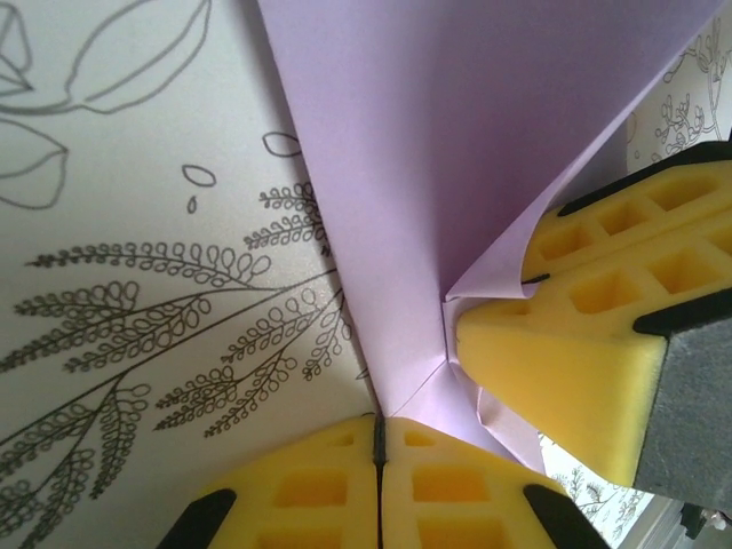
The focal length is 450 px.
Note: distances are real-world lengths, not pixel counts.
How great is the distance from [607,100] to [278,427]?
0.319ft

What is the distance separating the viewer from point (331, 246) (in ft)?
0.24

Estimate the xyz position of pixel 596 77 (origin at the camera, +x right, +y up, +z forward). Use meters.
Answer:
(0.048, 0.042, 0.093)

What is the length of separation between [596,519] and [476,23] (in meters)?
0.23

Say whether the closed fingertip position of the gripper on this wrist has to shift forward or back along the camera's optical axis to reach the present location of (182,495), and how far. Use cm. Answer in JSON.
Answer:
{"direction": "back", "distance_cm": 2.3}

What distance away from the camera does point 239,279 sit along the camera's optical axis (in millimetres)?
67

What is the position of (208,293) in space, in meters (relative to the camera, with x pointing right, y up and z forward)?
(-0.023, -0.003, 0.064)

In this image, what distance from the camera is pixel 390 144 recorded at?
0.240ft

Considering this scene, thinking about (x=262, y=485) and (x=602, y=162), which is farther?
(x=602, y=162)

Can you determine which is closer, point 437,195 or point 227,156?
point 227,156

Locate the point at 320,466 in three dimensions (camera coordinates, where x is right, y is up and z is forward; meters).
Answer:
(-0.008, -0.030, 0.070)

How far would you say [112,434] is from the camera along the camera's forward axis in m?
0.06

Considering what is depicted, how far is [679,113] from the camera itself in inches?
5.64

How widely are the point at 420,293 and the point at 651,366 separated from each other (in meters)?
0.04

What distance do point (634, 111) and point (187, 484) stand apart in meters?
0.14

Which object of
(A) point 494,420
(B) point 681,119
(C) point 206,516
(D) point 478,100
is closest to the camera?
(C) point 206,516

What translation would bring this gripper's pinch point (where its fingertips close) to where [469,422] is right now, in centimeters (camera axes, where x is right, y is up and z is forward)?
(2.3, -0.2, 1.7)

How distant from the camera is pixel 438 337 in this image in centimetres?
9.4

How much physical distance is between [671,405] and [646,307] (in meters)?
0.02

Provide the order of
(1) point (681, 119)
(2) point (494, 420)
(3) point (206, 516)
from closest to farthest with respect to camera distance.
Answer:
(3) point (206, 516) → (2) point (494, 420) → (1) point (681, 119)

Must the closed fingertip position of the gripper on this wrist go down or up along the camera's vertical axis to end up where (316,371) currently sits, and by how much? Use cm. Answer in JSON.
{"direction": "up", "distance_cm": 1.7}

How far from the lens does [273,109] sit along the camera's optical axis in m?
0.06

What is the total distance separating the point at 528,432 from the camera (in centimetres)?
12.5

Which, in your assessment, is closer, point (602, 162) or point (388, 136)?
point (388, 136)

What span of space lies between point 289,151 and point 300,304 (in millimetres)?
25

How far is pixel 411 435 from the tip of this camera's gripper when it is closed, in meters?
0.01

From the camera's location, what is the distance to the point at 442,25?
0.234ft
